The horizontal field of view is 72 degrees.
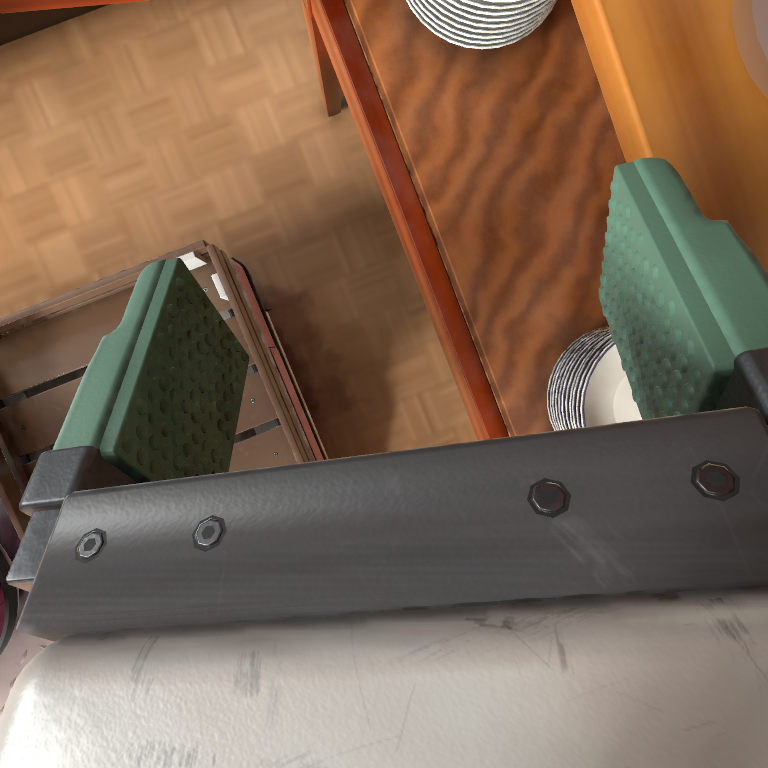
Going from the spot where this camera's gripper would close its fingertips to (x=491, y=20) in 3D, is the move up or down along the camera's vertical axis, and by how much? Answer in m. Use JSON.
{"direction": "up", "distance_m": 0.270}

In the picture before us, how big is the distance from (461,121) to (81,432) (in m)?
0.508

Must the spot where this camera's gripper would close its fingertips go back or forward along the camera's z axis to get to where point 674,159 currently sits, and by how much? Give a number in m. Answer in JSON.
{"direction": "forward", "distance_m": 0.072}

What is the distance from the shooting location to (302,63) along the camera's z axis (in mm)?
871

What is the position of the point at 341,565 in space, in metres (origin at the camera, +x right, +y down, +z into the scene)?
(-0.005, 0.021, 0.063)

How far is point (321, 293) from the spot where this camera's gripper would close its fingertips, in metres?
0.790

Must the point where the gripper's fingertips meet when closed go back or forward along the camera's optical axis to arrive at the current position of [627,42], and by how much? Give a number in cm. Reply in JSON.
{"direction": "forward", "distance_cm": 6.8}

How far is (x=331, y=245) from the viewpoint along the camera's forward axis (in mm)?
895

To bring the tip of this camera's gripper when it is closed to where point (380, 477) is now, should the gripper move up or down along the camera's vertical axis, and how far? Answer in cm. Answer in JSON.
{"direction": "down", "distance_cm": 3.8}

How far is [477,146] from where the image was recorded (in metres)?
0.513

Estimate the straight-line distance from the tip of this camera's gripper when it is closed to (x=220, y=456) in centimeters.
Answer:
6.1

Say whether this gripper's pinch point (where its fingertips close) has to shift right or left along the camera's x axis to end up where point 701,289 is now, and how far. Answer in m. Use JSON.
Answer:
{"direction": "right", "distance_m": 0.045}

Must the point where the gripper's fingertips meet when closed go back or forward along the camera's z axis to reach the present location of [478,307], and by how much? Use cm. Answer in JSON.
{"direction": "forward", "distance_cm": 39.6}

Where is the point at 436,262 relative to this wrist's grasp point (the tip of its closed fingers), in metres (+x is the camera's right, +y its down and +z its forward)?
(0.049, -0.096, 0.405)

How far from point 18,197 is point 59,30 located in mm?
272

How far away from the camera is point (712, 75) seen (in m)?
0.199

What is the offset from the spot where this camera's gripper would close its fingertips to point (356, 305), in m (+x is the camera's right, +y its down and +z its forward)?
(-0.051, -0.108, 0.776)

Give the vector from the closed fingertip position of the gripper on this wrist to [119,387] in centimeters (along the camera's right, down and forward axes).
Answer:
(-5.4, 2.6, -2.8)

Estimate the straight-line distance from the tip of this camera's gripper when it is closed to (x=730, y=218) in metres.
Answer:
0.154

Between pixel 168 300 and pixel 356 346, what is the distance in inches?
31.35
